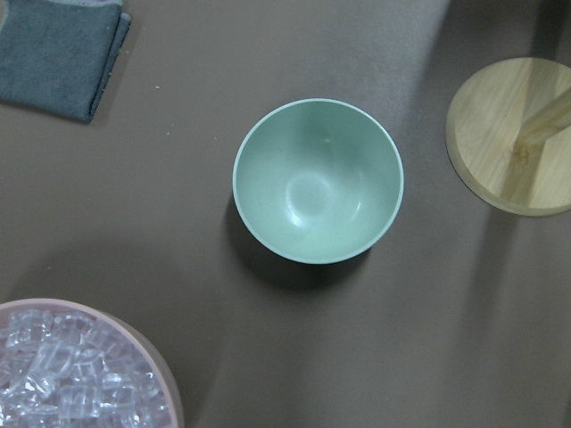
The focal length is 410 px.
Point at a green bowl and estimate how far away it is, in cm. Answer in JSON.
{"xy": [318, 178], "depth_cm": 37.3}
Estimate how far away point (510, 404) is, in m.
0.341
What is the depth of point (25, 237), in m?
0.383
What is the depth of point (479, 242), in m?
0.366
